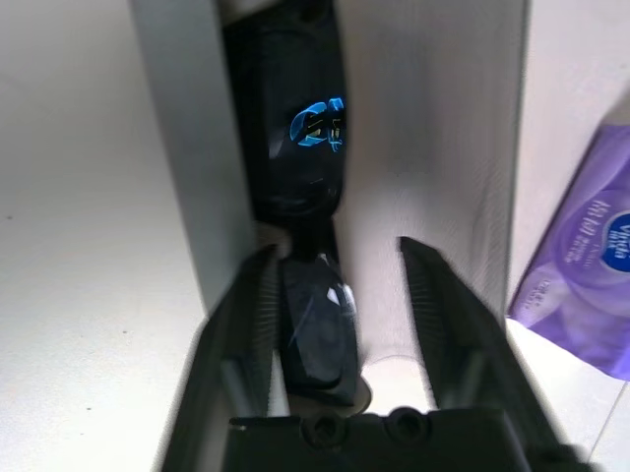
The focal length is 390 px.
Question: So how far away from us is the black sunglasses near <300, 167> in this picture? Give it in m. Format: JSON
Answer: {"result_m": 0.114}

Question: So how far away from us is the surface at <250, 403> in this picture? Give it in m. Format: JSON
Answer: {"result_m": 0.081}

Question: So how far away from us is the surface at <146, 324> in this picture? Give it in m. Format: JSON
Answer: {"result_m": 0.145}

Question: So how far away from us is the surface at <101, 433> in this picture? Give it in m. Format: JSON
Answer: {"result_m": 0.150}

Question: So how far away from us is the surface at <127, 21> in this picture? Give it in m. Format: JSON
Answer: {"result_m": 0.116}

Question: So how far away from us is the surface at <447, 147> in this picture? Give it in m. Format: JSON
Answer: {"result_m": 0.169}

